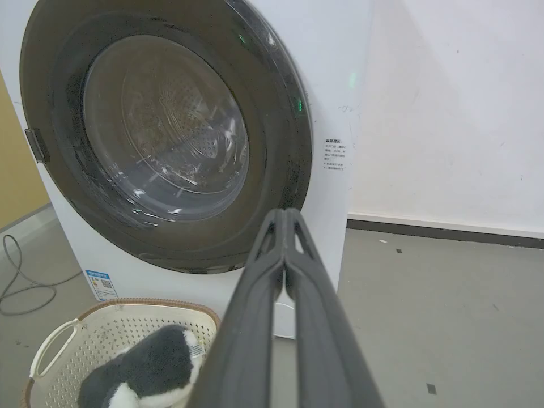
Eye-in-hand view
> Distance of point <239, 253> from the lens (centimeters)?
Approximately 48.5 cm
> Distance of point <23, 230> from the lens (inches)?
Approximately 41.4 in
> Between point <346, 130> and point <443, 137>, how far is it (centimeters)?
Approximately 59.6 cm
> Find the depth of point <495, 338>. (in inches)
Approximately 25.0 in
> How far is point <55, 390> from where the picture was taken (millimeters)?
Approximately 468 mm
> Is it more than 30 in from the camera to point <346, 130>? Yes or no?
No
